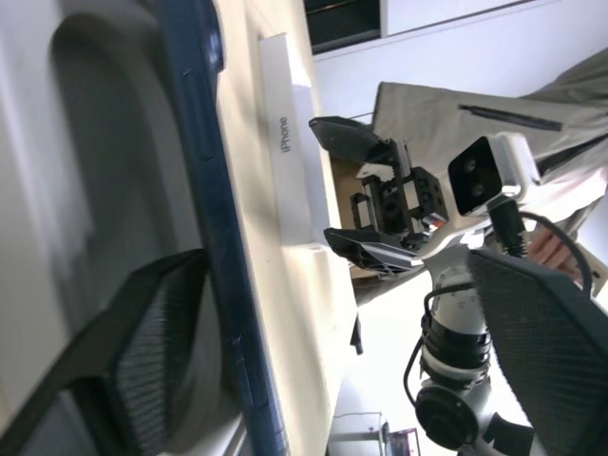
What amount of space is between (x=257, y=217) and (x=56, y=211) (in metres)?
0.19

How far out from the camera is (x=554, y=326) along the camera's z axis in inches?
2.65

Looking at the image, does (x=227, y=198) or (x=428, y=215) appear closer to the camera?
(x=227, y=198)

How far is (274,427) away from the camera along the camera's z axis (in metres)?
0.10

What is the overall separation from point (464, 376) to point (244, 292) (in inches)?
12.41

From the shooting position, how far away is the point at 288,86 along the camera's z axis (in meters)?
0.34

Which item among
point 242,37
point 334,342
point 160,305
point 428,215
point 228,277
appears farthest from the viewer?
point 334,342

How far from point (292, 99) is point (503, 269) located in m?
0.29

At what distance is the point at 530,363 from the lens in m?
0.07

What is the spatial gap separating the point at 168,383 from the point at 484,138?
8.63 inches

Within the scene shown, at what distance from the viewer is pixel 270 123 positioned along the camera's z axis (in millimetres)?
329

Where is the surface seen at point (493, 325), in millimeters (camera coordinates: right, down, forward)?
(47, 23, 91)

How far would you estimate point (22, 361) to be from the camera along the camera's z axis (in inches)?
2.89

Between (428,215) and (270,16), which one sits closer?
(428,215)

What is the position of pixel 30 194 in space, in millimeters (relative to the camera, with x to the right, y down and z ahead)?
(-55, -8, 75)

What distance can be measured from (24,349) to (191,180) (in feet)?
0.16

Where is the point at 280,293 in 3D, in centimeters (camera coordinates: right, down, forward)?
(-1.7, 4.7, 28.6)

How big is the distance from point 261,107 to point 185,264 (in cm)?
26.3

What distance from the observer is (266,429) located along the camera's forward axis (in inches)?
3.75

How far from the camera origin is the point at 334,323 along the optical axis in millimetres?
428

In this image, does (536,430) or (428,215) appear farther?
(428,215)

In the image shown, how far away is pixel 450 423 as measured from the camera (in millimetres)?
344

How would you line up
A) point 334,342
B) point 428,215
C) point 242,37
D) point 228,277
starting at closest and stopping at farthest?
point 228,277 < point 428,215 < point 242,37 < point 334,342
